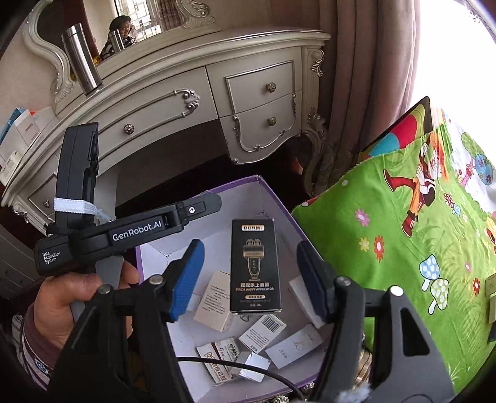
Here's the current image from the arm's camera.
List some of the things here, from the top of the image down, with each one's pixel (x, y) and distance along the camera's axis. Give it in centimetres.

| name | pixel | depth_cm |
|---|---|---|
| purple storage box | [251, 197] | 35.5 |
| small white box | [297, 286] | 24.7 |
| small white box | [213, 311] | 24.9 |
| small white box | [263, 332] | 23.0 |
| small white box | [294, 347] | 21.2 |
| small white box | [228, 349] | 22.8 |

